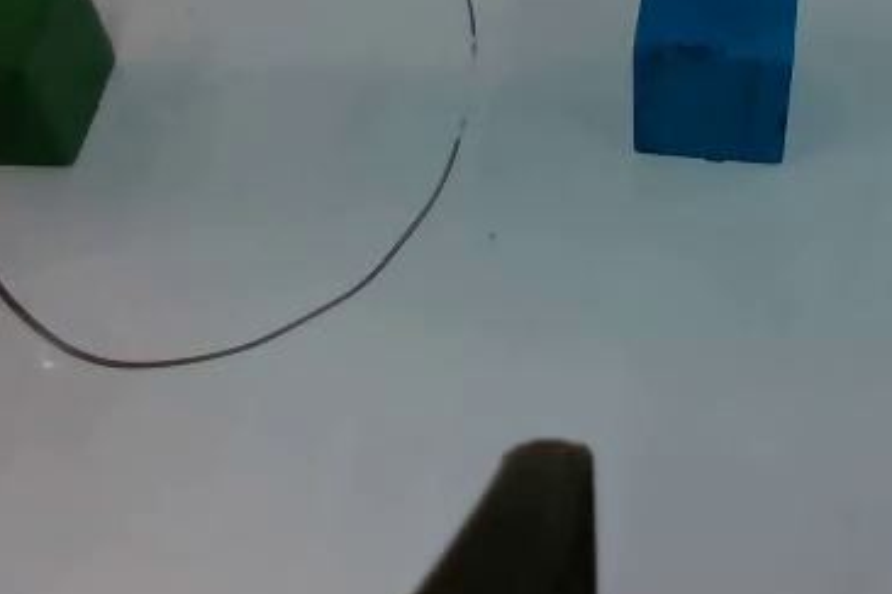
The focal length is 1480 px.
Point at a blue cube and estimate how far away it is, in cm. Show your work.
Position in the image: (720, 54)
Edge pixels: (634, 48), (792, 57)
Size in pixels = sqrt((792 - 634)**2 + (57 - 48)**2) = 158 px
Actual size ~ 4.8 cm
Distance = focal length * actual size / size in pixels = 1480 * 4.8 / 158 = 45.0 cm
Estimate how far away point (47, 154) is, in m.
0.478
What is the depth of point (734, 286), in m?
0.450
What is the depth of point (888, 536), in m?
0.394
